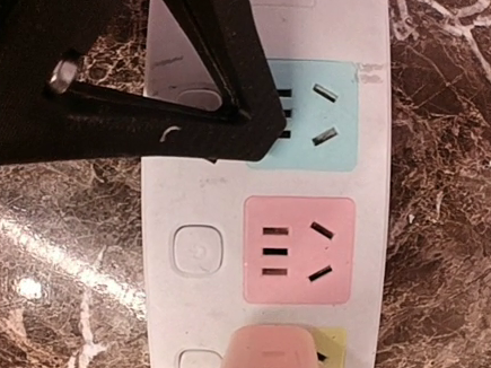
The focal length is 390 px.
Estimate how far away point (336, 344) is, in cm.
12.0
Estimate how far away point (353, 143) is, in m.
0.113
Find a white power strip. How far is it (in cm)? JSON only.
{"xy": [275, 241], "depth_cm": 11.6}
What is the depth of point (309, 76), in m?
0.110
